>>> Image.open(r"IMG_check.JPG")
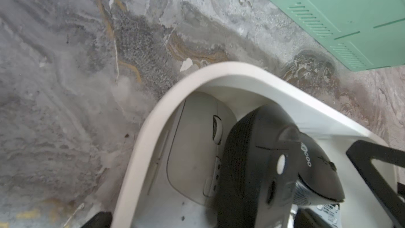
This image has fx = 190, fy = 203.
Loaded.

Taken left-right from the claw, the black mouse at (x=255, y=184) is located 2.5 cm right.
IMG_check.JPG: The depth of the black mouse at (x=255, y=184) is 9.4 cm.
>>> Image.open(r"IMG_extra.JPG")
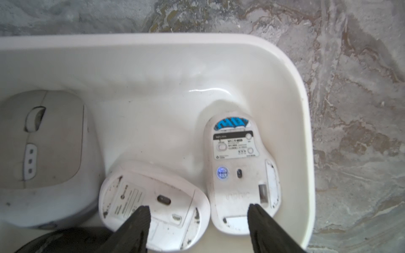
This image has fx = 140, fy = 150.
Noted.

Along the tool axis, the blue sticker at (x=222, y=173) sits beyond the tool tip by 3.5 cm.
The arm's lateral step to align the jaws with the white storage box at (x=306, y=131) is 7.6 cm right.
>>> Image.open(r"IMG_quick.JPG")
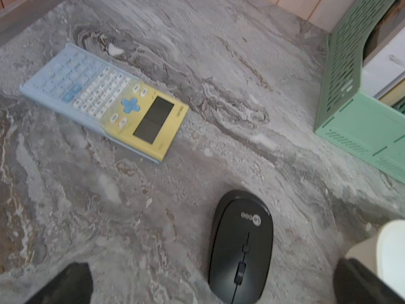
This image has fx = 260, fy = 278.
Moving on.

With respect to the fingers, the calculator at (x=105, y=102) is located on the left.
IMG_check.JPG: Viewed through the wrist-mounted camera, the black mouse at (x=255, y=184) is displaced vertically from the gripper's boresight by 1.5 cm up.
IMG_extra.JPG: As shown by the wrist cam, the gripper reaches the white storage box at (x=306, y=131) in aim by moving up.
